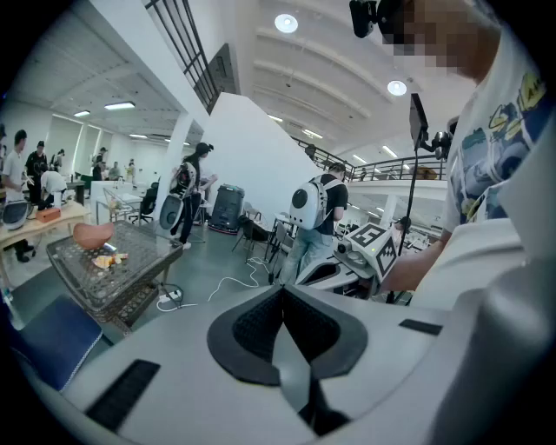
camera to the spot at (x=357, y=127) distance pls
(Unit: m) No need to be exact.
4.8 meters.
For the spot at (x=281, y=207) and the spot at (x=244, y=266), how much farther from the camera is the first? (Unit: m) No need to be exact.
1.7 meters.
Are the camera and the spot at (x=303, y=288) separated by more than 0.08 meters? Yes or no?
Yes.
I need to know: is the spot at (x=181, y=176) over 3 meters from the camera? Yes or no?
No.
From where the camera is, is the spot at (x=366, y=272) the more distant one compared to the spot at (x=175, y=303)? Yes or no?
No.
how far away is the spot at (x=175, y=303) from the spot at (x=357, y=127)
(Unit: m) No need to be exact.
7.8 meters.
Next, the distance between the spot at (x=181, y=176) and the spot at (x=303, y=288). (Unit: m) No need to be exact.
1.9 meters.
